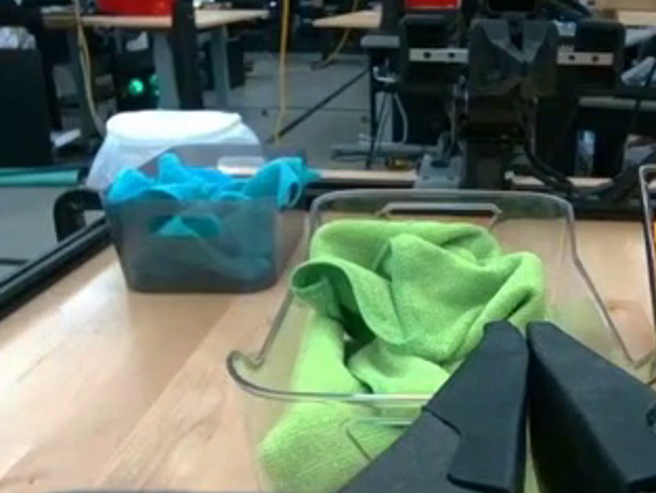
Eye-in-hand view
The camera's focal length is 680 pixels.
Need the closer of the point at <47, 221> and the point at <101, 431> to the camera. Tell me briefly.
Looks like the point at <101, 431>.
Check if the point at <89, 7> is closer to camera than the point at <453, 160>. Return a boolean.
False
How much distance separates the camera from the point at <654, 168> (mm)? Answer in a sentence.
It's roughly 652mm from the lens.
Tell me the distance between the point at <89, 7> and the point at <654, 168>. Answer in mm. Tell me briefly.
About 4831mm, straight-line.
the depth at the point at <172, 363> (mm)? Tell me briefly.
Maybe 487mm.
